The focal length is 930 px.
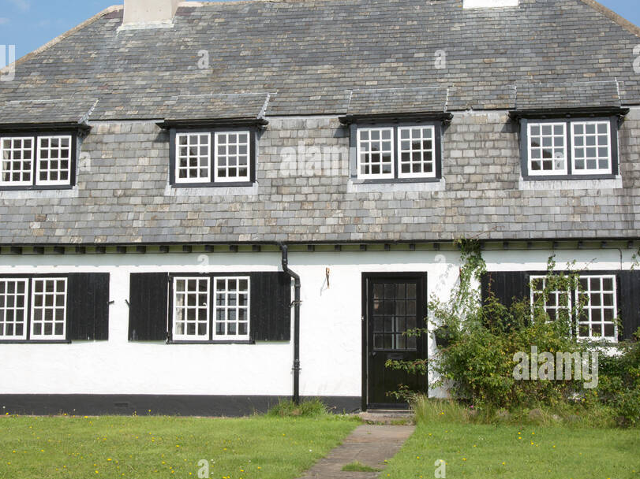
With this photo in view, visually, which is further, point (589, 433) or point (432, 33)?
point (432, 33)

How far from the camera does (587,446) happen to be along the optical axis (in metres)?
12.1

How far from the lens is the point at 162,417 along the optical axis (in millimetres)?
15984

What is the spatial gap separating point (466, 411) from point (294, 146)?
221 inches

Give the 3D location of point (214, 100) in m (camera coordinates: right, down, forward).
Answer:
(-2.01, -2.65, 17.49)

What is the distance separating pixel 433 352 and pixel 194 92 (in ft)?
22.3

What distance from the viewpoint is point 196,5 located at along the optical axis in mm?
20828

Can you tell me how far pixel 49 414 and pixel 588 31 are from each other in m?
12.4

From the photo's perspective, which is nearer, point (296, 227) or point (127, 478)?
point (127, 478)

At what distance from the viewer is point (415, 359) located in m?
16.0

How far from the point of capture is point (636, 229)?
49.5 ft

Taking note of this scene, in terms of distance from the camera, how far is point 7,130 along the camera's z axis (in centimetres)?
1716

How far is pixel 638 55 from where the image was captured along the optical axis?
56.3 feet

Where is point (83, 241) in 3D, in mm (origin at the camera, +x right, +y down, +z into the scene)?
(-4174, 32, 16342)

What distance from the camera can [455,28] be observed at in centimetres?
1874

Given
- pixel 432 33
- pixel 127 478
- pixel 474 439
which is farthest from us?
pixel 432 33

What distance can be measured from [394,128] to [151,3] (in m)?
7.21

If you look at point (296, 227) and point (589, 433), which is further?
point (296, 227)

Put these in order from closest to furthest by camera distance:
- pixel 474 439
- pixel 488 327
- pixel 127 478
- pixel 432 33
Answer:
pixel 127 478 < pixel 474 439 < pixel 488 327 < pixel 432 33

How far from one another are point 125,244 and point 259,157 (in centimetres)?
284

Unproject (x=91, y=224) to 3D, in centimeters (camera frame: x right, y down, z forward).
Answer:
(-408, -28, 1656)

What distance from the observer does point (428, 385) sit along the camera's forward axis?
620 inches

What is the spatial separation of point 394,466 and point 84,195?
28.7 feet
